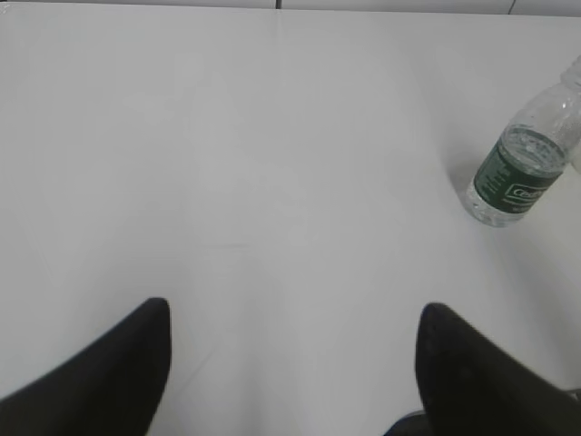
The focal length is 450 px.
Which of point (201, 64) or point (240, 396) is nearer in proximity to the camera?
point (240, 396)

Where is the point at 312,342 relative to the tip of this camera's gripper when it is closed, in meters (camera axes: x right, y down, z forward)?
(0.015, 0.074, 0.230)

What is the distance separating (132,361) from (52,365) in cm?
27.8

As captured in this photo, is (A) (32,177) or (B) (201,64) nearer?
(A) (32,177)

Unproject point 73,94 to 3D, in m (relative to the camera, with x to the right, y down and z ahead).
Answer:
(-0.243, -0.122, 0.503)

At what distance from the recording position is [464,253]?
16.45 inches

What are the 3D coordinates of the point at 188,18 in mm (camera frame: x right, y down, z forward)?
(-142, -256, 625)

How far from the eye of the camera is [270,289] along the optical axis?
37.5 cm

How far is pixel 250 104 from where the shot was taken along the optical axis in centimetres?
52.2

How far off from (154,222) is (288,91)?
240 millimetres

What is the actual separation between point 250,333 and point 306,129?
24.7cm

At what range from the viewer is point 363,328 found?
362 mm

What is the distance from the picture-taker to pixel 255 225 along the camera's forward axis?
0.414 m

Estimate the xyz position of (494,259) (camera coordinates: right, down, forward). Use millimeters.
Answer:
(189, 52, 418)

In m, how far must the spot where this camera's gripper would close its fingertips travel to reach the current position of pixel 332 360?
0.240

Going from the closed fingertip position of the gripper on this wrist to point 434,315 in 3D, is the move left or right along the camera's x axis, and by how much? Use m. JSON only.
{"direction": "right", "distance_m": 0.032}

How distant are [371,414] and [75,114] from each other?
41.1 cm

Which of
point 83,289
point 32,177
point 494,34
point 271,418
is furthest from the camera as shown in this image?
point 494,34

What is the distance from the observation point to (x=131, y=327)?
9.8 cm

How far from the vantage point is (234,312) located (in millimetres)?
359

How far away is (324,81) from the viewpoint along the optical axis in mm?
566

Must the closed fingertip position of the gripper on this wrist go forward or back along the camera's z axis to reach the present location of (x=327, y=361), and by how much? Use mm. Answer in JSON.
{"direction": "forward", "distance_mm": 222}

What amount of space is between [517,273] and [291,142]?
25.7 centimetres

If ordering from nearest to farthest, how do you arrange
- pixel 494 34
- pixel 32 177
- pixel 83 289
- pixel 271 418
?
1. pixel 271 418
2. pixel 83 289
3. pixel 32 177
4. pixel 494 34

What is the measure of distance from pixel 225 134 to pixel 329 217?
0.497 ft

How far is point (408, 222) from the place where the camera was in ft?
1.426

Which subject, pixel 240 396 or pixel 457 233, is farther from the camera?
pixel 457 233
